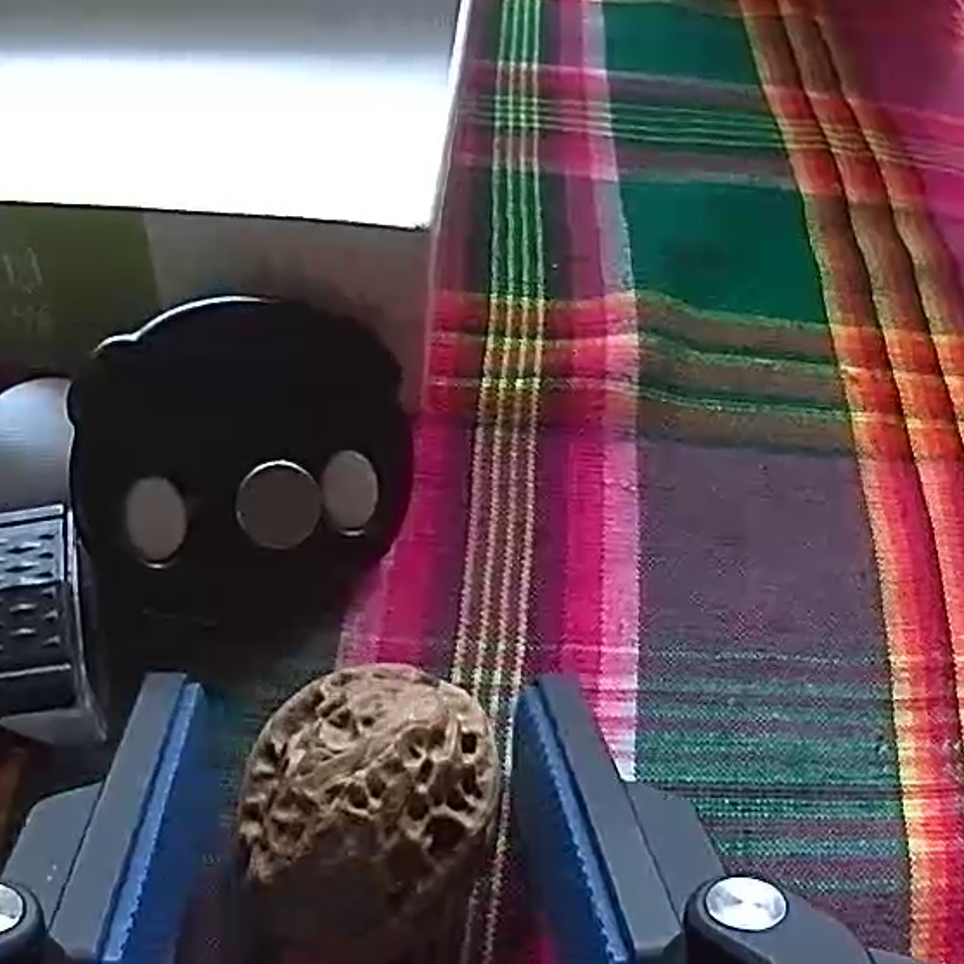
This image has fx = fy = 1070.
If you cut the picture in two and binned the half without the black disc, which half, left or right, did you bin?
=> Right
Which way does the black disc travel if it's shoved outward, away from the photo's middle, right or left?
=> Left
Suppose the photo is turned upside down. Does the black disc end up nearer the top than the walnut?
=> No
